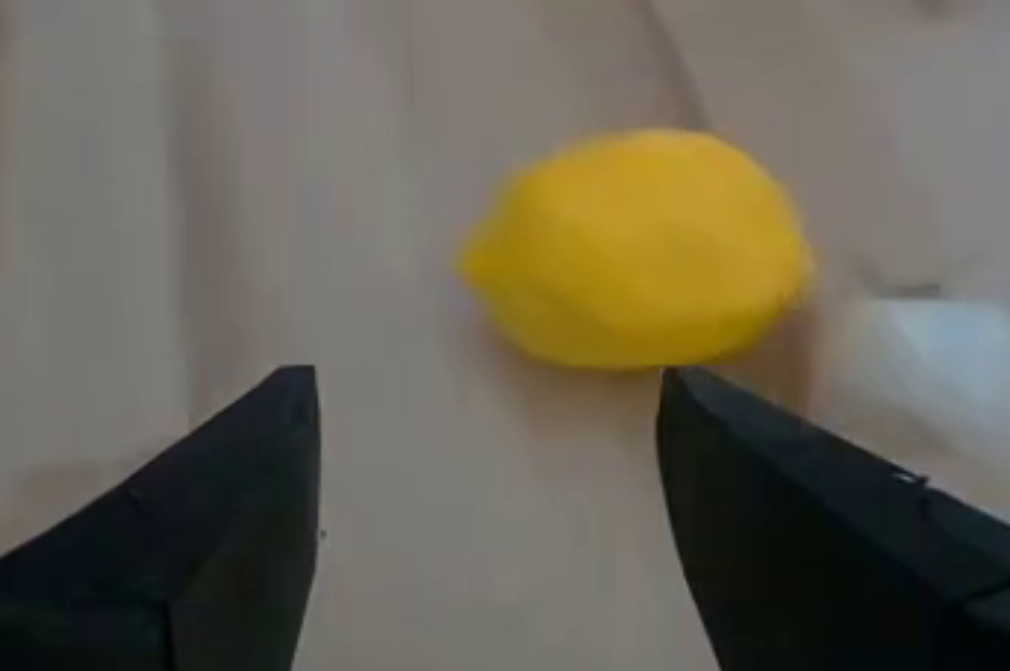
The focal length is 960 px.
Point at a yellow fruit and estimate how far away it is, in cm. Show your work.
Position in the image: (640, 260)
Edge pixels: (464, 272), (800, 230)
Size in the image = sqrt((800 - 464)^2 + (272 - 230)^2) = 339 px
True size ≈ 6.7 cm
Distance from the camera = focal length * true size / size in the image = 960 * 6.7 / 339 = 19.0 cm
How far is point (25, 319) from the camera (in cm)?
22.8
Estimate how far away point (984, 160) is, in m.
0.237
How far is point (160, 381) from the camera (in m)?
0.217
